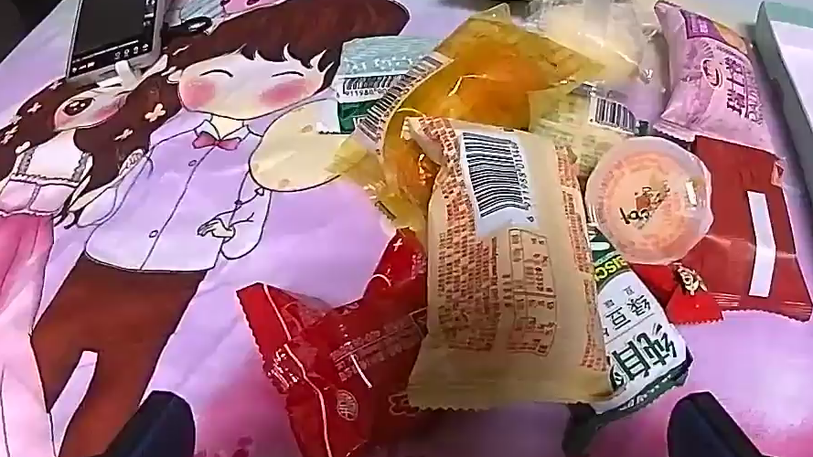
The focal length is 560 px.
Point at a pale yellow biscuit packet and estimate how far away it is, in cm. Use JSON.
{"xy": [513, 319], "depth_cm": 14.9}
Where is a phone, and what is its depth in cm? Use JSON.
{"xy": [117, 26], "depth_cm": 34.5}
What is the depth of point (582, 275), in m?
0.167
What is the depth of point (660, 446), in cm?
17.3
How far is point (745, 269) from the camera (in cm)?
18.9
